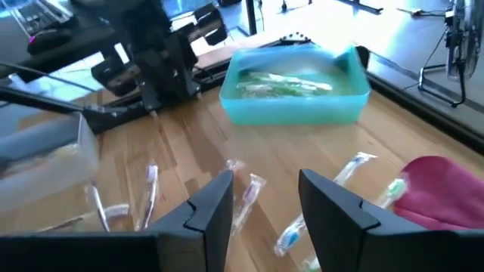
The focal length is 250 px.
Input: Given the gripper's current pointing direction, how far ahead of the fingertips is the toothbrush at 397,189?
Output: Roughly 18.4 centimeters ahead of the tips.
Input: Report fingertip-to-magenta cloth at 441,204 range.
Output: Around 32.1 centimeters to the magenta cloth.
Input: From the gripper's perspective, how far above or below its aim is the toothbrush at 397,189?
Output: Offset is 12.6 centimeters down.
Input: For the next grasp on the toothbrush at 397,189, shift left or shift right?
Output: Right, as far as I can tell.
